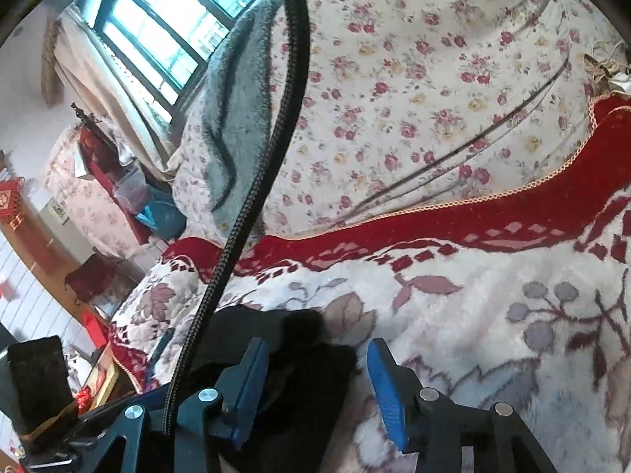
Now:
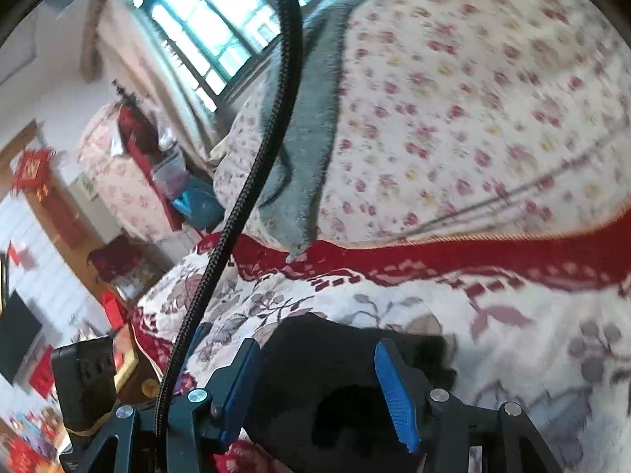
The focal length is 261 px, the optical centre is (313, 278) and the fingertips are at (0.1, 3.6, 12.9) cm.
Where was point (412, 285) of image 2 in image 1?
[340, 266]
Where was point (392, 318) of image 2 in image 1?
[316, 301]
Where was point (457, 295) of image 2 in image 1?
[382, 270]
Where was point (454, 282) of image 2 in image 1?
[381, 258]
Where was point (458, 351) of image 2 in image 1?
[375, 328]
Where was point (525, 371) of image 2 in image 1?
[451, 344]
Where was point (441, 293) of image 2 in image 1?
[367, 270]
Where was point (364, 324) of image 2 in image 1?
[293, 310]
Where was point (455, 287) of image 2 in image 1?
[382, 263]
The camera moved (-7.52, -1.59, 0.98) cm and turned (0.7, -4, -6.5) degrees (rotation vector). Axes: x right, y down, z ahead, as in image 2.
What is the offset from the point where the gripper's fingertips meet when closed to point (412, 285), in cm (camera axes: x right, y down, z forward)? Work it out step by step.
Match in image 1: (340, 266)
Lens distortion: too large to triangulate
Depth by eye ~ 35.0 cm
Right of the camera ~ 13.9 cm
Down from the camera ~ 0.9 cm
Offset = (right, down, depth) - fingertips = (13.9, 0.9, 35.0) - (0.1, 3.6, 12.9) = (13.8, -2.7, 22.1) cm
Between the fingers? no
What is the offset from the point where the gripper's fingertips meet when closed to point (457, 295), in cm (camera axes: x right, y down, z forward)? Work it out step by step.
Match in image 1: (382, 270)
Lens distortion: too large to triangulate
Depth by eye ~ 28.9 cm
Right of the camera ~ 17.9 cm
Down from the camera ~ 2.1 cm
Offset = (right, down, depth) - fingertips = (17.9, 2.1, 28.9) - (0.1, 3.6, 12.9) = (17.8, -1.5, 16.0) cm
Between the fingers? no
